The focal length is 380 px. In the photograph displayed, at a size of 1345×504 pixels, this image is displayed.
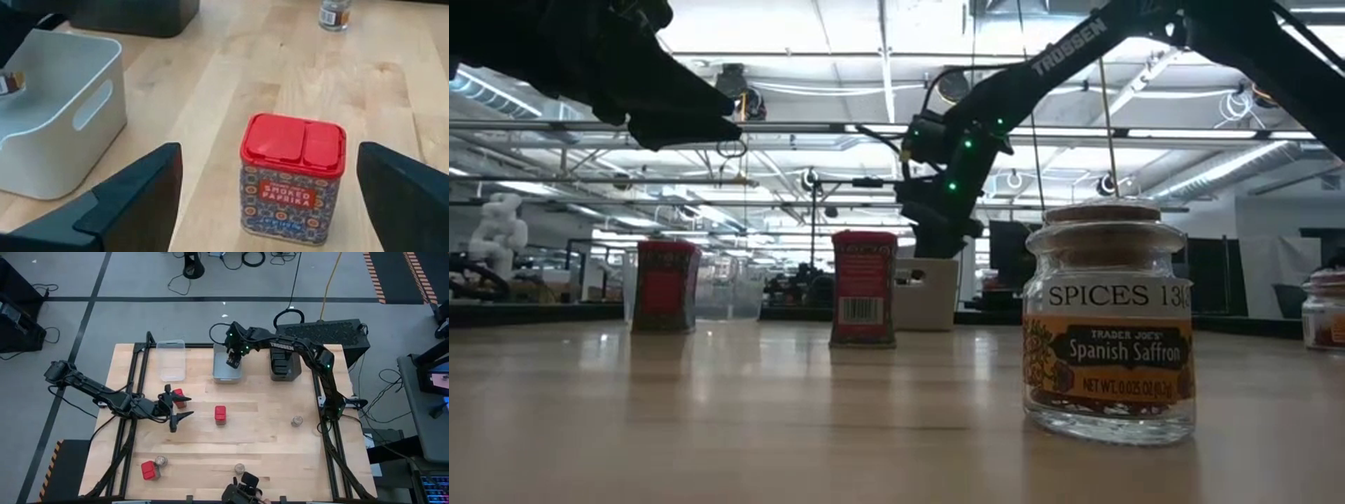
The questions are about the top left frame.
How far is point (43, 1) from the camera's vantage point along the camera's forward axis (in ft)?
0.92

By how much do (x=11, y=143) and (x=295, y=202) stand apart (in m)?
0.20

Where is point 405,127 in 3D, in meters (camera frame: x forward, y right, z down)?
(0.367, 0.180, 0.002)

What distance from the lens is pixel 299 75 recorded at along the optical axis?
17.30 inches

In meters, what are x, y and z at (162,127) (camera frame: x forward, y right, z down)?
(0.378, -0.062, 0.001)

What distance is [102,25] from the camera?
0.53 meters

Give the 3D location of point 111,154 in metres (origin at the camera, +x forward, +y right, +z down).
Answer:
(0.351, -0.104, 0.026)

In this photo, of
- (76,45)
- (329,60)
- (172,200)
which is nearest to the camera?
(172,200)

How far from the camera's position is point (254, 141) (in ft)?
0.80

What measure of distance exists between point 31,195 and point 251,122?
7.53 inches

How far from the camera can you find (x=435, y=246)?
0.07 m

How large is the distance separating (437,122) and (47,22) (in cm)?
52.2

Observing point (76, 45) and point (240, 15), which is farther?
point (240, 15)

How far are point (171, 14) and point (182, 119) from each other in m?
0.18

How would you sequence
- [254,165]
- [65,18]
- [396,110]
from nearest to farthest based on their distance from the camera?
[254,165]
[396,110]
[65,18]

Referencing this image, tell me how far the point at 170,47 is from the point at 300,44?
17.4 cm

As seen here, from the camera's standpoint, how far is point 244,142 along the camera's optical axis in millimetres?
244

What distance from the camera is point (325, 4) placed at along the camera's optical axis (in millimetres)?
512

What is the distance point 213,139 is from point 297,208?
0.426ft

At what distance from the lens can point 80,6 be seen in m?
0.52

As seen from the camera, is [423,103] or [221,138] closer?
[221,138]

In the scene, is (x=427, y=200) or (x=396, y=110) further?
(x=396, y=110)

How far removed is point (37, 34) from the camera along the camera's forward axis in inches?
14.44
